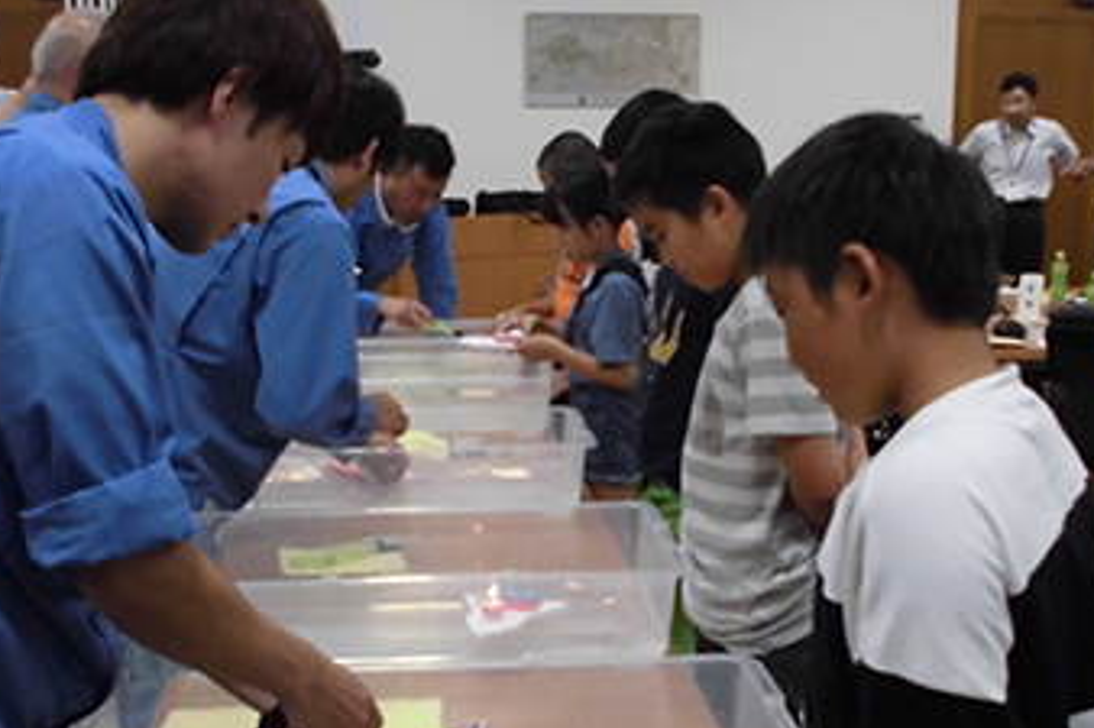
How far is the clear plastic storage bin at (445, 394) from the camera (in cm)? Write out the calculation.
Edges: (363, 388), (550, 388)
Real size ≈ 37.3 cm
Size in the image = 550 − 363 = 187 px
Focal length ≈ 1310 px
Distance = focal length × real size / size in the image = 1310 × 37.3 / 187 = 261.3 cm
